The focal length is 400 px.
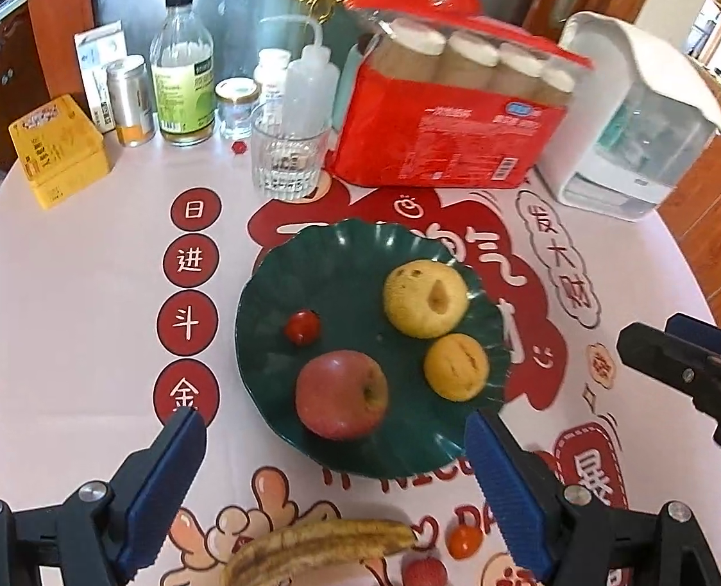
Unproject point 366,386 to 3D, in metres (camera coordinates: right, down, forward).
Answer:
(0.005, 0.064, 0.264)

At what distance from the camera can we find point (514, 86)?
1.204 feet

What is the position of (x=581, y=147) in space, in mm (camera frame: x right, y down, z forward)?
(302, -198, 449)

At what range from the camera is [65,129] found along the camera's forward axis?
35.3cm

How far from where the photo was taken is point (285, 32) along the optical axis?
0.425 meters

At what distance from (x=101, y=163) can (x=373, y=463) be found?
428mm

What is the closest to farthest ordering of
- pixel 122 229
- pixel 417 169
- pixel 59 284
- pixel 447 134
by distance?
pixel 59 284
pixel 122 229
pixel 447 134
pixel 417 169

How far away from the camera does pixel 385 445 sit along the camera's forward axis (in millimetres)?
290

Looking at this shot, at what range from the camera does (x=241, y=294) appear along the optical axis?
1.027 feet

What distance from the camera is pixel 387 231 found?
1.270ft

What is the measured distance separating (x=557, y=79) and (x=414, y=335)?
352mm

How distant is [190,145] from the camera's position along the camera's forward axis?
435mm

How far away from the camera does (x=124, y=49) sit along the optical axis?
1.202 feet

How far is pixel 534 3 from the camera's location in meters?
0.422

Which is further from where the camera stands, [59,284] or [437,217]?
[437,217]

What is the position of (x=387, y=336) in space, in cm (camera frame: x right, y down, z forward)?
(2.4, 3.8, 34.5)

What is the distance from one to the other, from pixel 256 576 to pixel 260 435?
0.111m

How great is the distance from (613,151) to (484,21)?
27.1 cm

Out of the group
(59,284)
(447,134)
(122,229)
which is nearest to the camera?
(59,284)

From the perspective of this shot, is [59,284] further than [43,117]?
No

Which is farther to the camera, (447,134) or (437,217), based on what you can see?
(437,217)

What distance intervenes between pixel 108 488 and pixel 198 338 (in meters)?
0.259

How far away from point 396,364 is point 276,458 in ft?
0.418
